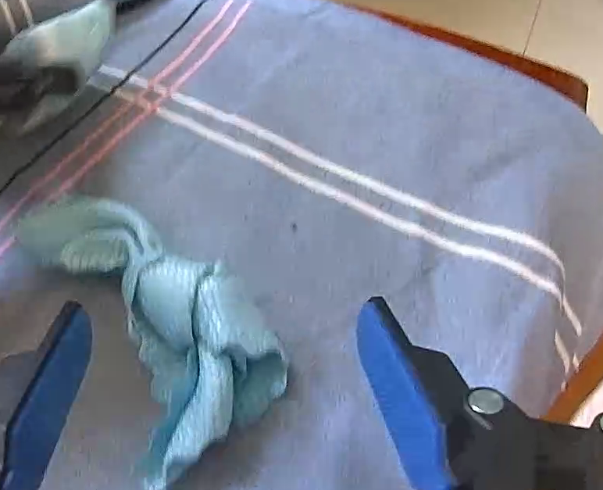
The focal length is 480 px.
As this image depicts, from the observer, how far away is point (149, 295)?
181 millimetres

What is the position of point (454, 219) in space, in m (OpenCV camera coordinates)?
(0.069, -0.010, 0.209)

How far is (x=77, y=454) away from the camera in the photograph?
16.3 centimetres

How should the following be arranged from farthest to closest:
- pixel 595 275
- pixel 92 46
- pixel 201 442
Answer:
pixel 92 46, pixel 595 275, pixel 201 442

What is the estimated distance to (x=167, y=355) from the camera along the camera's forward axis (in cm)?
18.0

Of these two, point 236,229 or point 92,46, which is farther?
point 92,46

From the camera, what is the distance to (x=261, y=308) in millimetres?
196

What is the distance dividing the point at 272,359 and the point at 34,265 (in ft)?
0.42

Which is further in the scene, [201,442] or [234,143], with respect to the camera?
[234,143]

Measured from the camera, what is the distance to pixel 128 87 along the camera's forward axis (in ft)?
0.89

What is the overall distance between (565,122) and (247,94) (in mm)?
180

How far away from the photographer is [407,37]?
0.873 feet

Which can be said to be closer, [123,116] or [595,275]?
[595,275]

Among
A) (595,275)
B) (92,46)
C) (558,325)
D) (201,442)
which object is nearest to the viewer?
(201,442)

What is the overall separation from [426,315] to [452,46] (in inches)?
6.63

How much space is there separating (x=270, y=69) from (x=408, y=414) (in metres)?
0.22

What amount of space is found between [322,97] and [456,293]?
127 millimetres

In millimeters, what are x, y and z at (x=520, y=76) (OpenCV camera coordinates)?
(131, -92, 248)

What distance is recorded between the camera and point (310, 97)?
0.823 feet

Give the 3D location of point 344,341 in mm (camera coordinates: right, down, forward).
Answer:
(17, 38, 186)

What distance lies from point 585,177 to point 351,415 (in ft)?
0.54

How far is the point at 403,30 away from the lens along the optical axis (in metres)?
0.27

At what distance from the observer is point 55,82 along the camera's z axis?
0.731 ft
